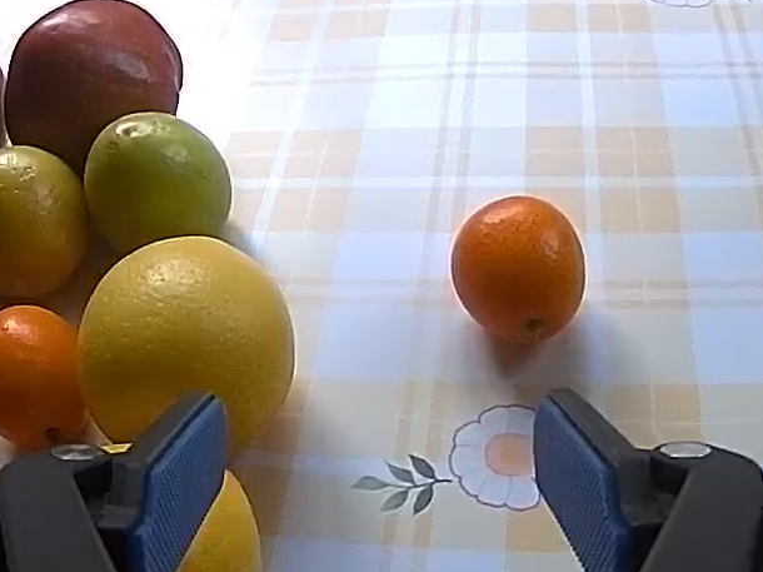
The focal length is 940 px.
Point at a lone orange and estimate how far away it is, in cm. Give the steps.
Position in the image: (518, 265)
Endpoints: (479, 207), (561, 330)
Apparent span = √((561 − 479)² + (330 − 207)²) = 148 px
Physical span ≈ 3.9 cm
Distance = focal length × physical span ÷ apparent span = 940 × 3.9 ÷ 148 = 24.8 cm
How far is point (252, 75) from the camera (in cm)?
35.8
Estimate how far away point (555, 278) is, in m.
0.236
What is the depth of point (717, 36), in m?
0.339
